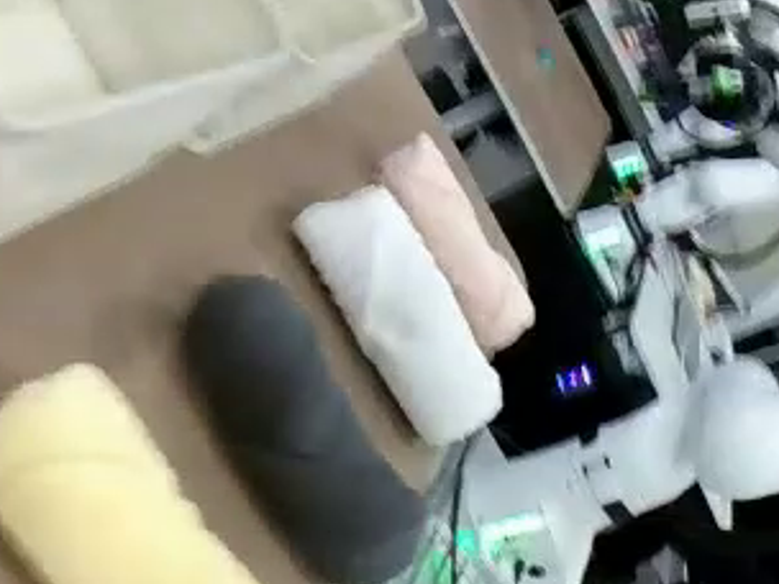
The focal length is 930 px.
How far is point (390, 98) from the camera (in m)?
1.004
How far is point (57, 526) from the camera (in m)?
0.360
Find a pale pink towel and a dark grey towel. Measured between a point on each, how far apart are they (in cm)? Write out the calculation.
Pale pink towel: at (457, 224), depth: about 86.7 cm
Dark grey towel: at (293, 423), depth: about 52.7 cm
Offset across the image: about 19.1 cm
Depth offset = 86.7 - 52.7 = 34.0 cm
Straight-line distance = sqrt(offset across the image^2 + depth offset^2) = sqrt(19.1^2 + 34.0^2) = 39.0 cm
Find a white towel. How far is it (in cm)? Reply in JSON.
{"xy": [398, 300], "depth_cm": 70.1}
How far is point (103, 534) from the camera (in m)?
0.369
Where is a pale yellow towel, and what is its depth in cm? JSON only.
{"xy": [124, 549], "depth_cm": 37.4}
